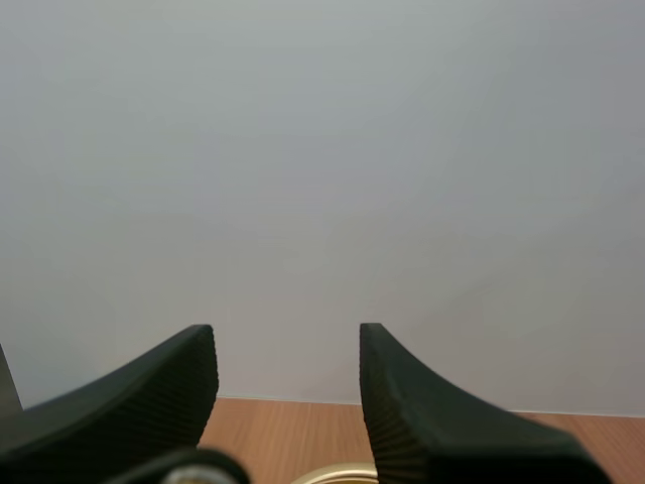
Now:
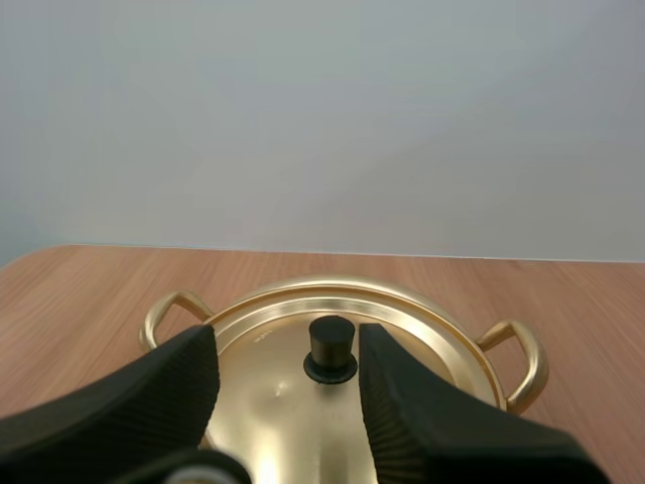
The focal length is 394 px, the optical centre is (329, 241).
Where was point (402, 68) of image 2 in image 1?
[417, 256]
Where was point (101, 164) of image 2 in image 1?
[154, 328]
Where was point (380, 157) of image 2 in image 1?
[400, 326]
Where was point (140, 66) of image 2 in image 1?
[194, 255]
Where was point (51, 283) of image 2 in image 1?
hidden
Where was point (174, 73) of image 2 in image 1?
[222, 260]
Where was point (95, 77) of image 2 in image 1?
[156, 262]
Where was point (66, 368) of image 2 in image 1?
out of view
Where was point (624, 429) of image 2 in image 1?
out of view
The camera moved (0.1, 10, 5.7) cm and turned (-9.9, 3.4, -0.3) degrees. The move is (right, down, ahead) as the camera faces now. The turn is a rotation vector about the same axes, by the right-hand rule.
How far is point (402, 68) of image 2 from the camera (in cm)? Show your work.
Same point in image 1: (417, 256)
Lens distortion: small
Without the rotation = (417, 256) rotated by (9.9, -3.4, 0.3) degrees = (393, 188)
Shift in y = 188 − 68 = 120 px
Pixels from centre = 188 − 241 = -53 px
Depth = (focal length × move down − pixels from centre × move ahead) ÷ shift = (394 × 10 − (-53) × 5.7) ÷ 120 = (3940 − (-302.1)) ÷ 120 = 4242.1 ÷ 120 = 35.4 cm
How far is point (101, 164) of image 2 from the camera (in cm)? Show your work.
Same point in image 1: (154, 328)
Lens distortion: small
Without the rotation = (154, 328) rotated by (9.9, -3.4, 0.3) degrees = (129, 259)
Shift in y = 259 − 164 = 95 px
Pixels from centre = 259 − 241 = 18 px
Depth = (focal length × move down − pixels from centre × move ahead) ÷ shift = (394 × 10 − 18 × 5.7) ÷ 95 = (3940 − 102.6) ÷ 95 = 3837.4 ÷ 95 = 40.4 cm
